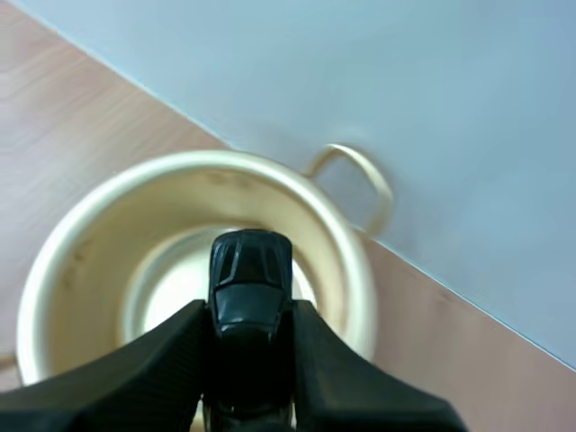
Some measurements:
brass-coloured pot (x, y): (346, 244)
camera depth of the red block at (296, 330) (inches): Not visible
